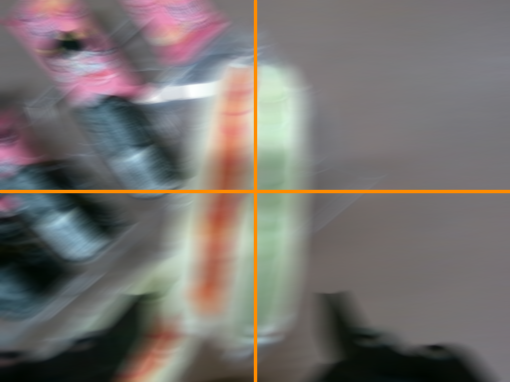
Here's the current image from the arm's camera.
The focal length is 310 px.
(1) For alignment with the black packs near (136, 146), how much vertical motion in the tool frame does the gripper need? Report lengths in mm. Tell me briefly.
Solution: It's 76 millimetres up.
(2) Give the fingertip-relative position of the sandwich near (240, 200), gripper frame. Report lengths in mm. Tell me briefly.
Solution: Shift 2 millimetres right, 52 millimetres up and 16 millimetres back.
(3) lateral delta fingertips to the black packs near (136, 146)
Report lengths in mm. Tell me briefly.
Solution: That's 71 millimetres left.
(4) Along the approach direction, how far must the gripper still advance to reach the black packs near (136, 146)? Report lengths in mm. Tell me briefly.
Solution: Roughly 57 millimetres.
